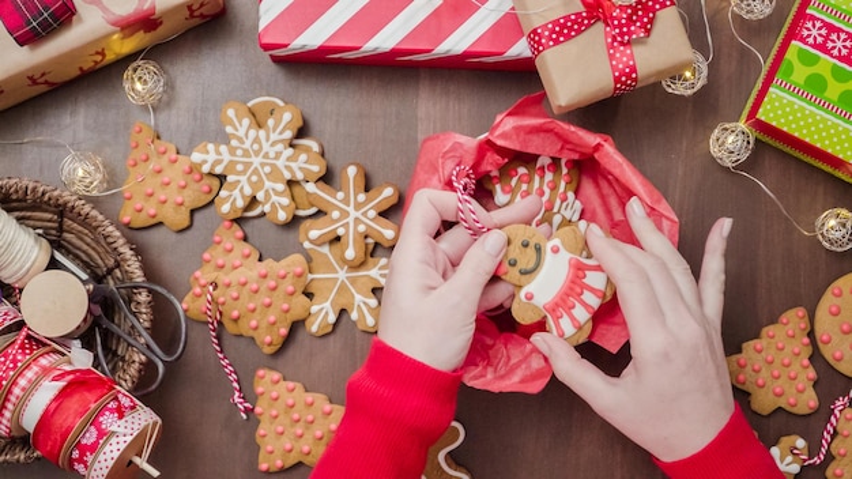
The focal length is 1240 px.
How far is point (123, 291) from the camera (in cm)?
89.4
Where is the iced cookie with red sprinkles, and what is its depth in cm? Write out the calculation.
Pixel: (162, 184)
Opposite edges: (132, 129), (187, 226)
Apparent size = √((187 − 132)² + (226 − 129)²) = 112 px
Physical size ≈ 8.2 cm
Depth = focal length × physical size / apparent size = 1240 × 8.2 / 112 = 90.8 cm
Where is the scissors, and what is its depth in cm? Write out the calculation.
Pixel: (139, 328)
Opposite edges: (55, 249), (173, 361)
Apparent size = √((173 − 55)² + (361 − 249)²) = 163 px
Physical size ≈ 11.4 cm
Depth = focal length × physical size / apparent size = 1240 × 11.4 / 163 = 86.7 cm
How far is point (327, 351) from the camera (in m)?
0.918
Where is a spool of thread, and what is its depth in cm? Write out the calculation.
Pixel: (56, 305)
Opposite edges: (27, 283), (87, 328)
Apparent size = √((87 − 27)² + (328 − 283)²) = 75 px
Physical size ≈ 5.1 cm
Depth = focal length × physical size / apparent size = 1240 × 5.1 / 75 = 84.3 cm
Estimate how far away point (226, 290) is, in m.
0.909
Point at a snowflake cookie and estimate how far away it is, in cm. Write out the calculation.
Pixel: (260, 159)
Opposite edges: (257, 210), (261, 98)
Apparent size = √((261 − 257)² + (210 − 98)²) = 112 px
Physical size ≈ 8.2 cm
Depth = focal length × physical size / apparent size = 1240 × 8.2 / 112 = 90.8 cm
